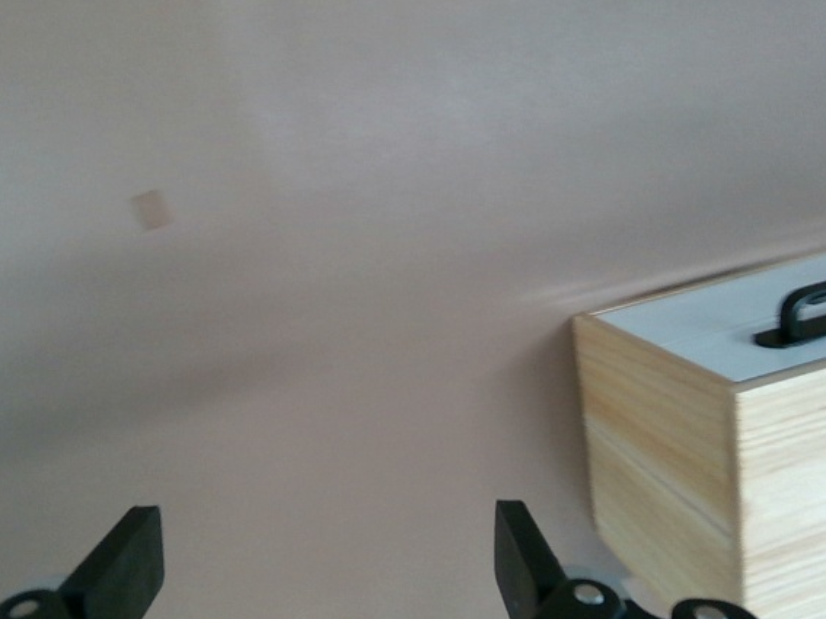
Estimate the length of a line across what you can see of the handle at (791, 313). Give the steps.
True span ≈ 3.7 cm
Edges: (786, 294), (799, 344)
Span in pixels = √((799 - 786)² + (344 - 294)²) = 52 px
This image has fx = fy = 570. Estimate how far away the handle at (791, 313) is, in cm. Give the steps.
Distance from the camera = focal length × true span / span in pixels = 570 × 3.7 / 52 = 40.6 cm
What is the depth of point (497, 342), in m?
0.542
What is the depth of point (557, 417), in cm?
57.2
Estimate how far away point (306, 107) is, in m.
0.466
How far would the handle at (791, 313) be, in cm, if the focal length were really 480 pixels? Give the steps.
Distance from the camera = focal length × true span / span in pixels = 480 × 3.7 / 52 = 34.2 cm
